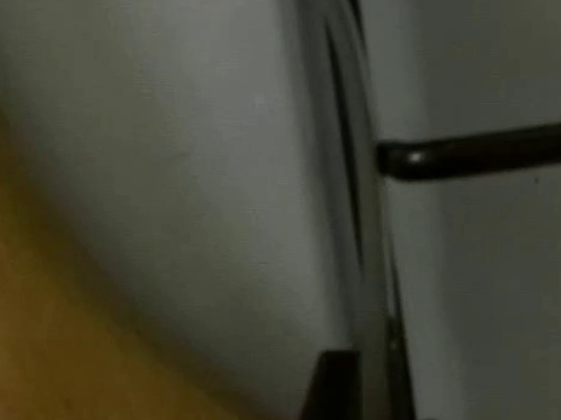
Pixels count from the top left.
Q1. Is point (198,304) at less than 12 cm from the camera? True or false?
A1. false

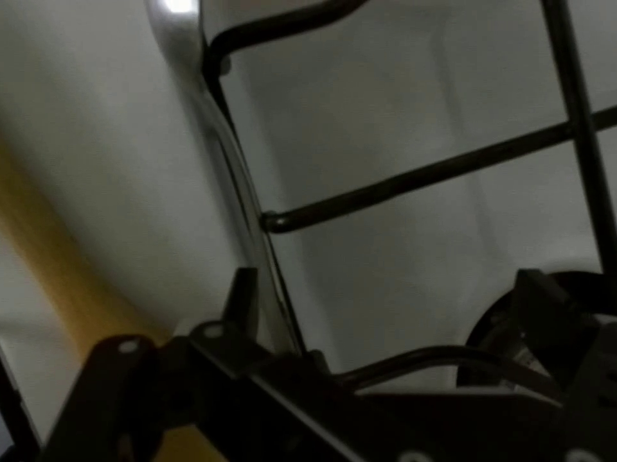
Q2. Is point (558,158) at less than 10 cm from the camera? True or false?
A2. false

